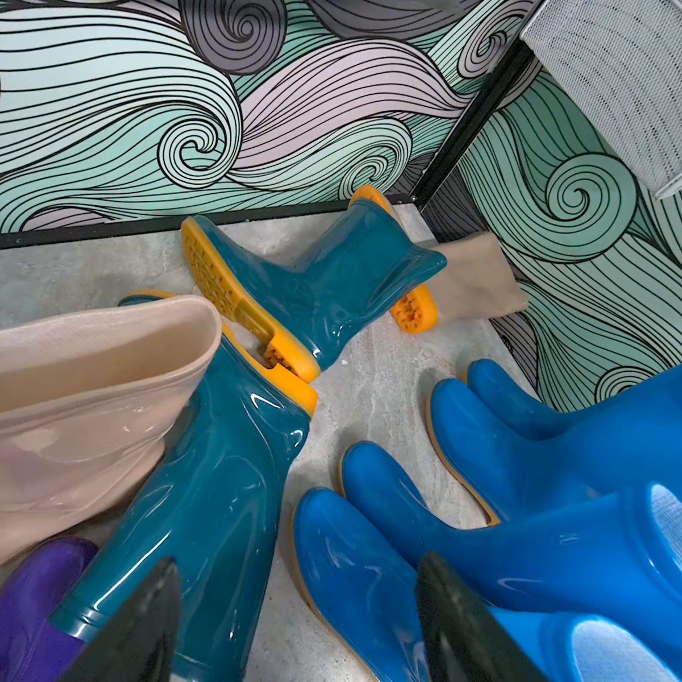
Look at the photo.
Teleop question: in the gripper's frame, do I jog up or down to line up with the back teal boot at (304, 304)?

down

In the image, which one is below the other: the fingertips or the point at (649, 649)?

the point at (649, 649)

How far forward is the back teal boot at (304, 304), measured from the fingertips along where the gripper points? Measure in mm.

about 382 mm

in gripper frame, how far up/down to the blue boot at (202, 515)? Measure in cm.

18.5 cm down

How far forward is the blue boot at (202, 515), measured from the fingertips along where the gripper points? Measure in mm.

about 175 mm

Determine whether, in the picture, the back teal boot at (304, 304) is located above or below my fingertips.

above

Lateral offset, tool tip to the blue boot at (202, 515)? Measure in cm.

8.5 cm left

